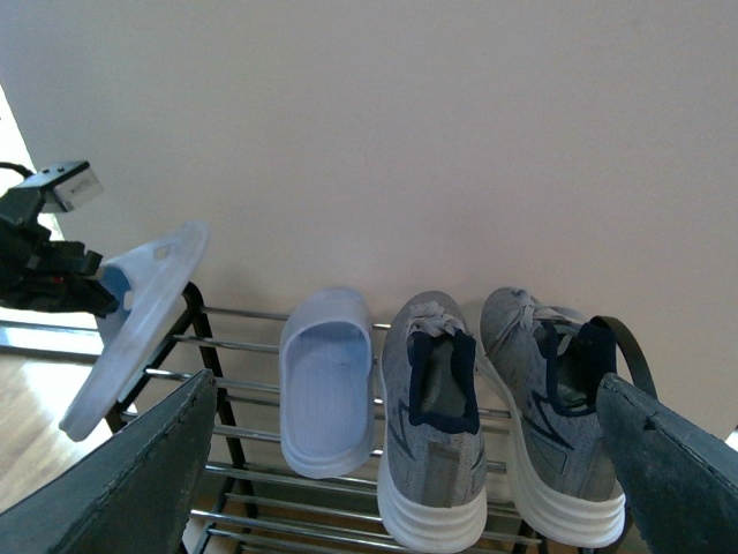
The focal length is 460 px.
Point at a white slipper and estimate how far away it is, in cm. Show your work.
Location: (326, 412)
Edges: (281, 384), (372, 382)
Span in pixels = sqrt((372 - 281)**2 + (384 - 382)**2) = 91 px
True span ~ 8.2 cm
Depth = focal length * true span / span in pixels = 460 * 8.2 / 91 = 41.5 cm
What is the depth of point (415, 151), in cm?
45.6
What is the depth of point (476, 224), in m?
0.489
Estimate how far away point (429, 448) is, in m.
0.257
